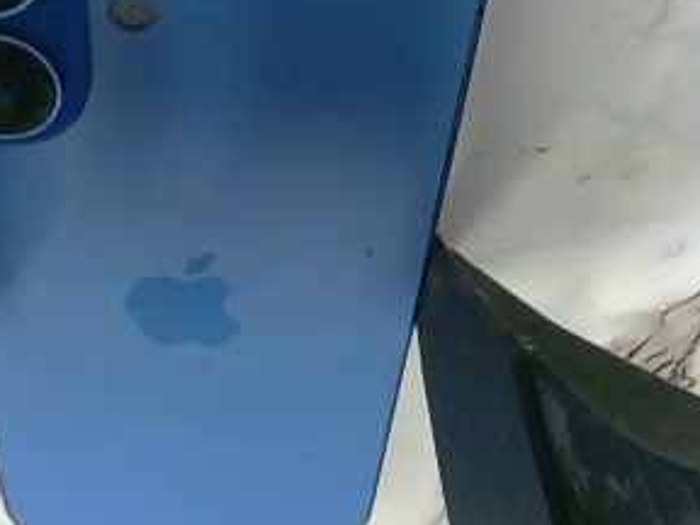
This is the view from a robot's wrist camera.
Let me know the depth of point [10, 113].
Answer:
11.2 cm.
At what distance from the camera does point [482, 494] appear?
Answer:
11.6 cm.
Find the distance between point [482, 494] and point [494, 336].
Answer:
2.0 cm.
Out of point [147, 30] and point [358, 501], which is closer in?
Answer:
Point [147, 30].
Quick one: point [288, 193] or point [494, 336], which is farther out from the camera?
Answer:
Point [288, 193].
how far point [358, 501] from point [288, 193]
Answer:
7.8 cm.
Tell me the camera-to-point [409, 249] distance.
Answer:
14.0 cm.
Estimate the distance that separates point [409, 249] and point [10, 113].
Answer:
5.9 cm.
